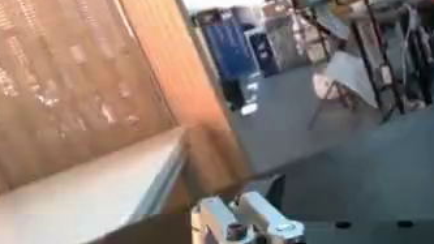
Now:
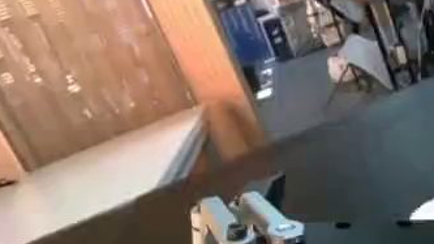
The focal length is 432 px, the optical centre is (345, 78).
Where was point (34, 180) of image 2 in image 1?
[3, 206]
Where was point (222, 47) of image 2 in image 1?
[203, 71]
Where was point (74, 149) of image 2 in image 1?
[48, 171]
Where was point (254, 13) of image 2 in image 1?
[241, 27]
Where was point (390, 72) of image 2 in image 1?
[375, 91]
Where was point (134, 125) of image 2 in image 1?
[112, 147]
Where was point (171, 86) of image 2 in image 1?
[151, 106]
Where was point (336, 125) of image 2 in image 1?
[316, 161]
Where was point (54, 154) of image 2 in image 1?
[25, 176]
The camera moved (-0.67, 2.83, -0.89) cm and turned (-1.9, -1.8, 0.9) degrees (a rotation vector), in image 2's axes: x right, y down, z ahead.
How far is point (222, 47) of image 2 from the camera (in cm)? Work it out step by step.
In image 1: (203, 71)
Lens distortion: small
Without the rotation = (203, 71) rotated by (1.9, 1.8, -0.9) degrees = (218, 59)
Parallax in y = 59 - 47 = 12 px
Pixels from centre = 59 - 78 = -19 px
Depth = (focal length * move down - pixels from centre * move ahead) / parallax = (432 * 2.83 - (-19) * (-0.89)) / 12 = (1222.56 - 16.91) / 12 = 1205.65 / 12 = 100.5 cm
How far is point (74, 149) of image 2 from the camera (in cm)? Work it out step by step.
In image 1: (48, 171)
Lens distortion: small
Without the rotation = (48, 171) rotated by (1.9, 1.8, -0.9) degrees = (71, 159)
Parallax in y = 159 - 149 = 10 px
Pixels from centre = 159 - 78 = 81 px
Depth = (focal length * move down - pixels from centre * move ahead) / parallax = (432 * 2.83 - 81 * (-0.89)) / 10 = (1222.56 - (-72.09)) / 10 = 1294.65 / 10 = 129.5 cm
